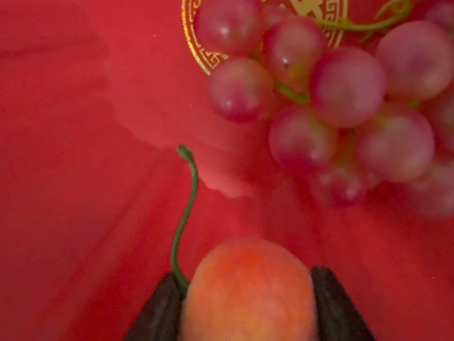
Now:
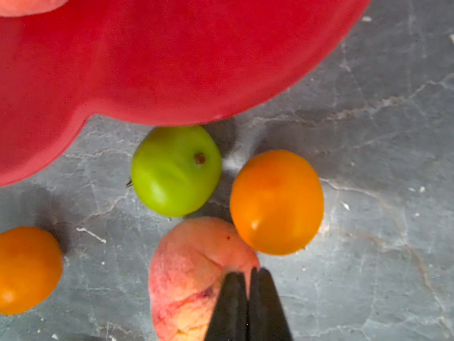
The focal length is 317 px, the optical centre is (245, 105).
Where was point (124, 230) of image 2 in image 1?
out of view
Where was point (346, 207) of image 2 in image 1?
out of view
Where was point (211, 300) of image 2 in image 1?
out of view
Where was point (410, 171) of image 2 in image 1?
out of view
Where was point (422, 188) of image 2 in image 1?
out of view
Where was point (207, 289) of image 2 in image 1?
out of view
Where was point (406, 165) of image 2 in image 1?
out of view
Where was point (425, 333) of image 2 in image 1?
out of view
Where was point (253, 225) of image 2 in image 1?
out of view
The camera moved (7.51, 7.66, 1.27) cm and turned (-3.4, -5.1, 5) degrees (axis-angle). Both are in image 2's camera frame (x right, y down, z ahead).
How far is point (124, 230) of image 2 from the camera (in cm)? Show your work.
In image 1: out of view, so can't triangulate
Estimated depth ≈ 14.4 cm
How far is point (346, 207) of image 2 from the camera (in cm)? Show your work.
In image 1: out of view, so can't triangulate
Estimated depth ≈ 12.3 cm
